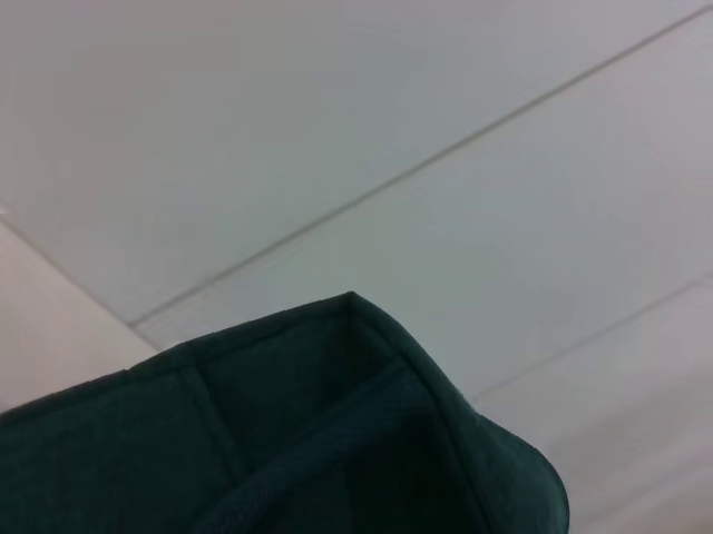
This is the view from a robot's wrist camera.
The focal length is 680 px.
<question>The spot at pixel (530, 238) closer than 200 millimetres to the lens? Return a boolean.</question>
<answer>False</answer>
<question>The spot at pixel (677, 434) closer than 600 millimetres to the lens? Return a boolean.</question>
<answer>False</answer>
<question>The spot at pixel (280, 258) closer than 880 millimetres to the lens? Return a boolean.</question>
<answer>True</answer>
<question>The spot at pixel (573, 397) closer than 420 millimetres to the lens? Return a boolean.</question>
<answer>False</answer>
<question>The spot at pixel (627, 33) closer than 230 millimetres to the lens? Return a boolean.</question>
<answer>False</answer>
<question>The spot at pixel (527, 298) closer than 970 millimetres to the lens? Return a boolean.</question>
<answer>True</answer>
<question>The spot at pixel (253, 117) — depth? Answer in mm. Answer in a sentence.</question>
<answer>Judging by eye, the spot at pixel (253, 117) is 435 millimetres from the camera.</answer>
<question>What's the straight distance from the spot at pixel (573, 397) over to the spot at pixel (627, 33)? Answer in mm. Answer in a sentence.</question>
<answer>distance from the spot at pixel (573, 397) to the spot at pixel (627, 33) is roughly 487 millimetres</answer>
